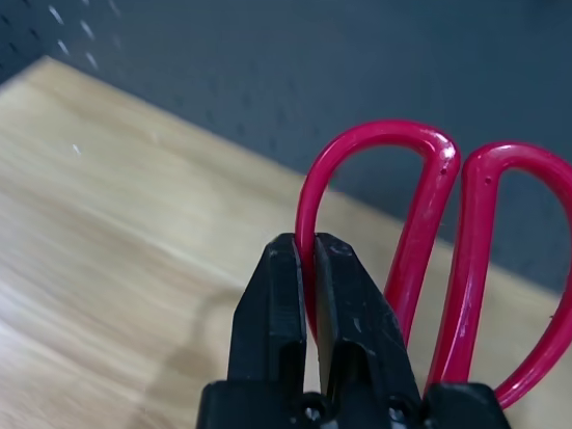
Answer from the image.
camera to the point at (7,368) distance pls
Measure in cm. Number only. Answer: 18.7
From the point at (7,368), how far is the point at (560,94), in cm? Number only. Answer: 29.2
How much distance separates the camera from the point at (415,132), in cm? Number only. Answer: 11.4
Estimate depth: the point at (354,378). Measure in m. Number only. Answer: 0.075
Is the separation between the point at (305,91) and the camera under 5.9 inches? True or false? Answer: False.
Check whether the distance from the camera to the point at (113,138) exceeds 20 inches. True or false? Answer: False.
